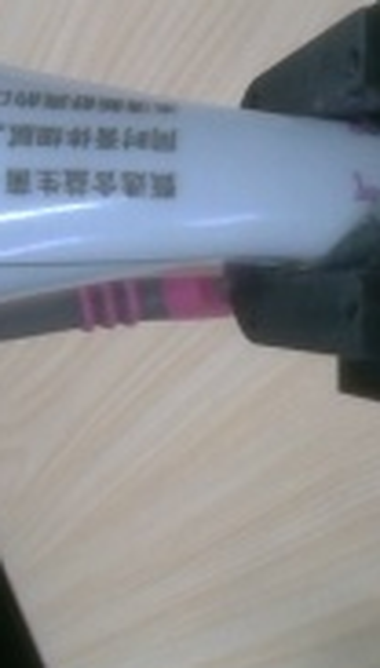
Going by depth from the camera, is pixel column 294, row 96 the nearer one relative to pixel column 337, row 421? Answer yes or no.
yes
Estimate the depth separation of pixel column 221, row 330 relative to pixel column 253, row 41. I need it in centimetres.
approx. 4.0 cm
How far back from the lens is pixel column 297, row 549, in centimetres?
approx. 29.5 cm
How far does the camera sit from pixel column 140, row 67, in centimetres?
approx. 30.1 cm
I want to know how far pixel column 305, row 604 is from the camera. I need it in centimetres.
approx. 29.8 cm
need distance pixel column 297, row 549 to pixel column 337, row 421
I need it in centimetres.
approx. 5.8 cm
